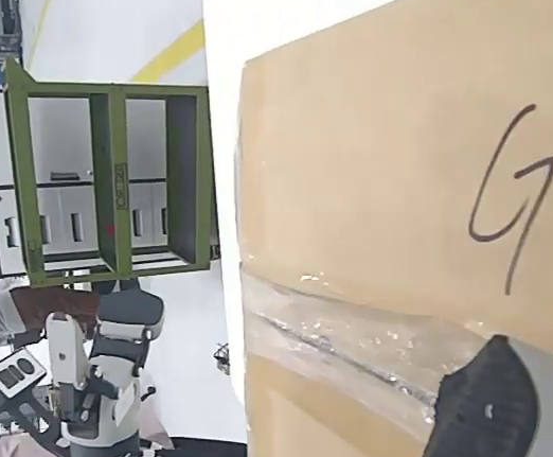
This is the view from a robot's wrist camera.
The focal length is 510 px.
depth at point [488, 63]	5.5 inches
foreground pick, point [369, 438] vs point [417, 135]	point [417, 135]
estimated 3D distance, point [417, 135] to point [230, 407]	92.5 inches
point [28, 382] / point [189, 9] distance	91.2 inches
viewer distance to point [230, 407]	91.5 inches
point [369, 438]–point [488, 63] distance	5.1 inches
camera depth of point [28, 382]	15.0 inches
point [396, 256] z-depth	6.7 inches
